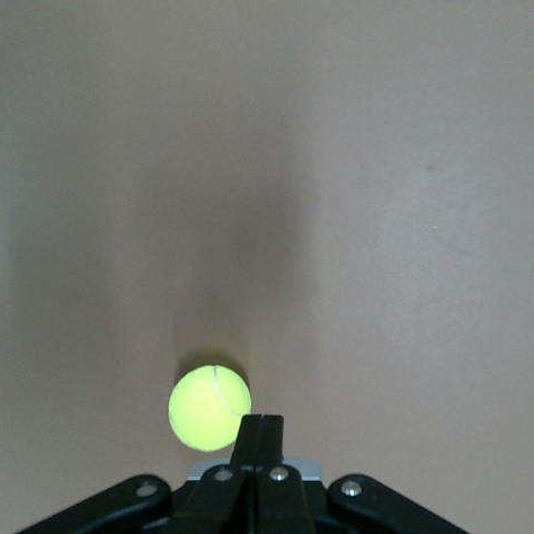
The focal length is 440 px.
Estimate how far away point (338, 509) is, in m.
0.105
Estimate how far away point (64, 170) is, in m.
0.351
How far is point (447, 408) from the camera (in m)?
0.353
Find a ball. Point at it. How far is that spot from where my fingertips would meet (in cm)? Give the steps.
Where the fingertips would meet: pixel (261, 440), depth ~ 16.4 cm
Ball: pixel (208, 406), depth ~ 32.6 cm
Ahead = object depth - fingertip depth = 32.6 - 16.4 = 16.2 cm
Right of the fingertips ~ -4.9 cm
Down from the fingertips ~ 3.5 cm
Total distance = sqrt(ahead**2 + right**2 + down**2) = sqrt(16.2**2 + (-4.9)**2 + 3.5**2) = 17.3 cm
